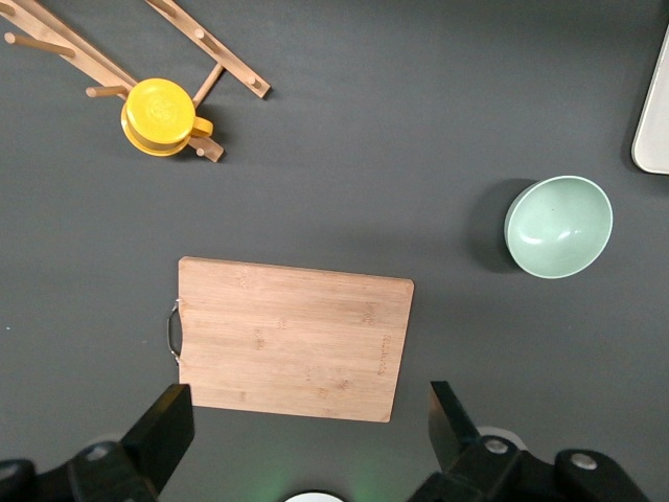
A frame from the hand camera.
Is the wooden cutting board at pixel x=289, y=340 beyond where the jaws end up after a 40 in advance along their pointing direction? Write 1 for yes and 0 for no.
0
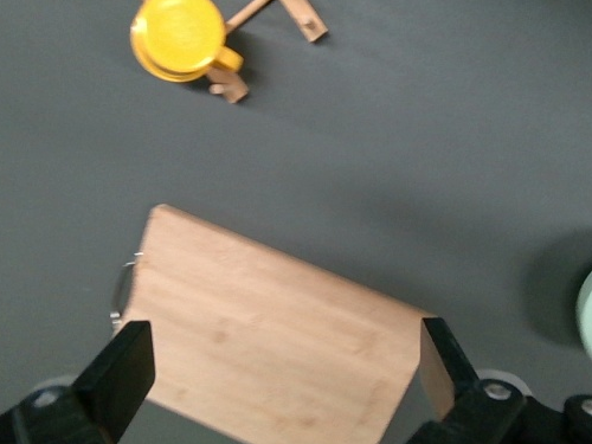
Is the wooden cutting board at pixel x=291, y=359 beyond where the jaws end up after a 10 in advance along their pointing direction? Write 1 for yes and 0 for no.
1
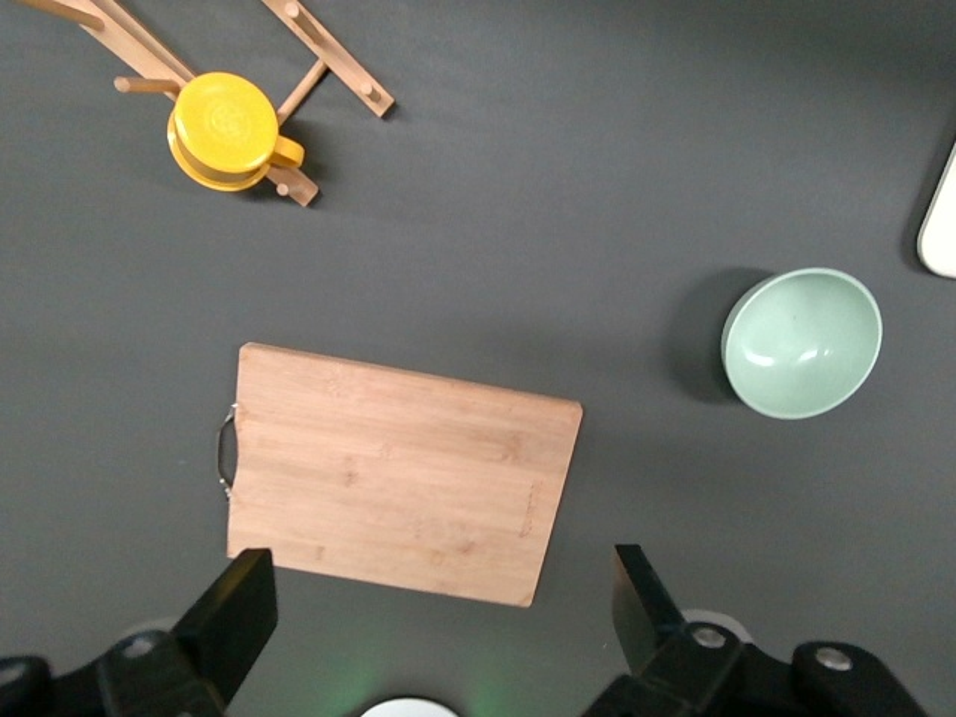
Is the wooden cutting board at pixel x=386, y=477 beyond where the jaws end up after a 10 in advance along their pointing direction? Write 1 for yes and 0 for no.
1
